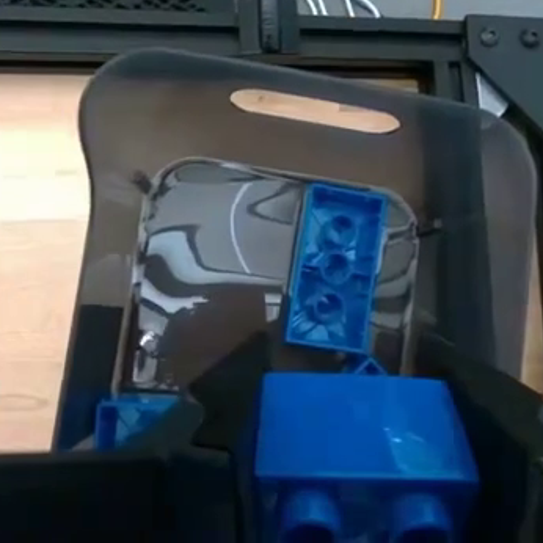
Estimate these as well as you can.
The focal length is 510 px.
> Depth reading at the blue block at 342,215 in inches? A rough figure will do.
Maybe 8 inches.
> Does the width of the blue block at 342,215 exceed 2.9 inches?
no
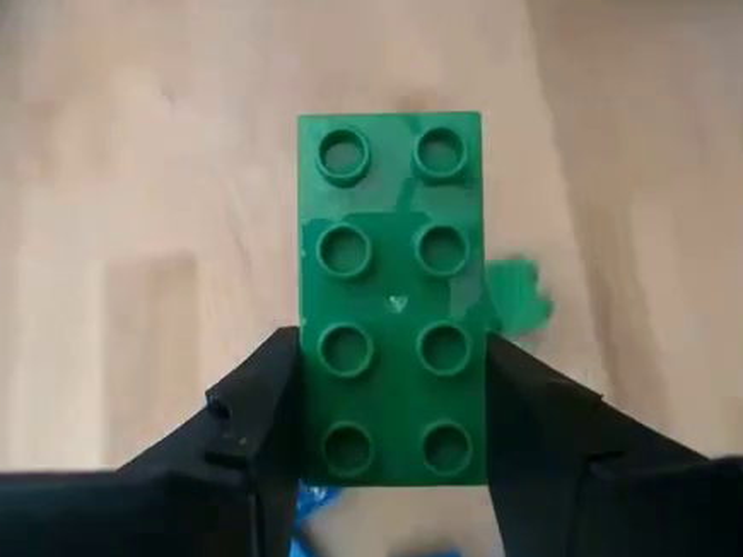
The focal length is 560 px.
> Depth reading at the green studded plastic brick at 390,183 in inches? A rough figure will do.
Maybe 4 inches.
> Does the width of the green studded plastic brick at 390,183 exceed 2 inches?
no
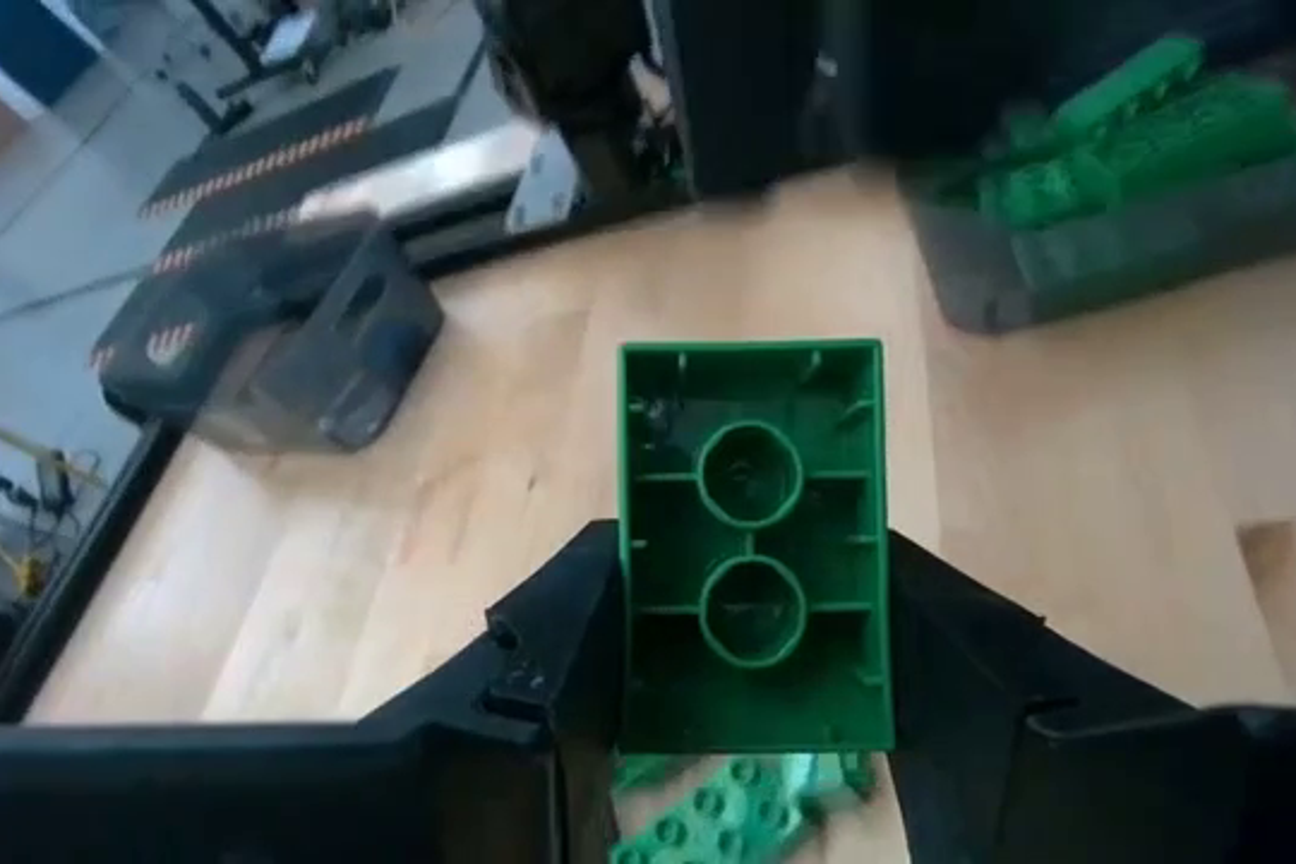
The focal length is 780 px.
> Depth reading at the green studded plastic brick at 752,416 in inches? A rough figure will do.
Maybe 4 inches.
